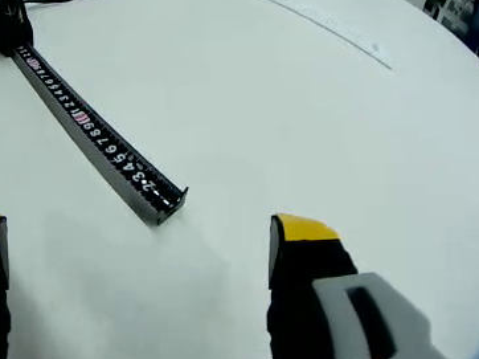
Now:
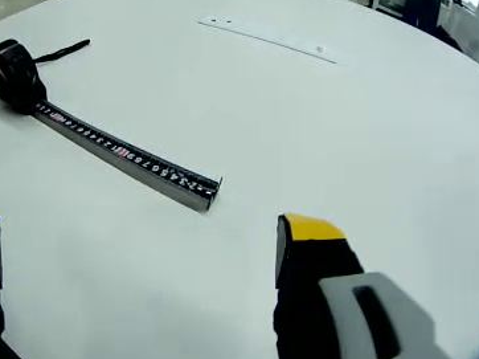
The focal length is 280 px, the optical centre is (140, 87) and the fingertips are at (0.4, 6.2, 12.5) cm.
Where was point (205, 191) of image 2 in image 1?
[163, 199]
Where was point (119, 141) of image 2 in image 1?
[84, 103]
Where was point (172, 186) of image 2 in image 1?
[122, 179]
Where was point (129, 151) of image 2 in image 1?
[89, 119]
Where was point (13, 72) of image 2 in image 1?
out of view
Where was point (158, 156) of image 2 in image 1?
[119, 135]
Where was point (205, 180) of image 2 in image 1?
[167, 184]
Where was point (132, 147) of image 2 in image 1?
[95, 115]
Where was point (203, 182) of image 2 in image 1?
[162, 185]
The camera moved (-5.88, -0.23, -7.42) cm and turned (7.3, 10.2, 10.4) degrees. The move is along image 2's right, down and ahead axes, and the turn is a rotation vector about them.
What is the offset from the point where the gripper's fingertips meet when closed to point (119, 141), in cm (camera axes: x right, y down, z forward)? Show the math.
Match in image 1: (84, 103)
Lens distortion: small
Corrected for the turn = (84, 103) rotated by (-7.3, -10.2, -10.4) degrees = (36, 156)
Disparity in x = 36 - 119 = -83 px
Pixels from centre = 36 - 140 = -104 px
Depth = (focal length · move right - pixels from centre · move ahead) / disparity = (280 · (-5.88) - (-104) · (-7.42)) / (-83) = (-1646.4 - 771.68) / (-83) = -2418.08 / (-83) = 29.1 cm
Right of the camera = (x - centre x) · depth / focal length = (119 - 140) · 29.1 / 280 = -2.2 cm
Down from the camera = (y - centre y) · depth / focal length = (141 - 87) · 29.1 / 280 = 5.6 cm
From the fingertips = (right, down, depth) - fingertips = (-2.2, 5.6, 29.1) - (0.4, 6.2, 12.5) = (-2.6, -0.6, 16.6) cm
Between the fingers? no
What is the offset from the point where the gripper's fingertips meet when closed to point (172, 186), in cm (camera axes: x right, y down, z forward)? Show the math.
Match in image 1: (122, 179)
Lens distortion: small
Corrected for the turn = (122, 179) rotated by (-7.3, -10.2, -10.4) degrees = (91, 230)
Disparity in x = 91 - 172 = -81 px
Pixels from centre = 91 - 140 = -49 px
Depth = (focal length · move right - pixels from centre · move ahead) / disparity = (280 · (-5.88) - (-49) · (-7.42)) / (-81) = (-1646.4 - 363.58) / (-81) = -2009.98 / (-81) = 24.8 cm
Right of the camera ≈ 3.0 cm
Down from the camera ≈ 9.2 cm
From the fingertips = (right, down, depth) - fingertips = (3.0, 9.2, 24.8) - (0.4, 6.2, 12.5) = (2.6, 3.0, 12.3) cm
Between the fingers? no
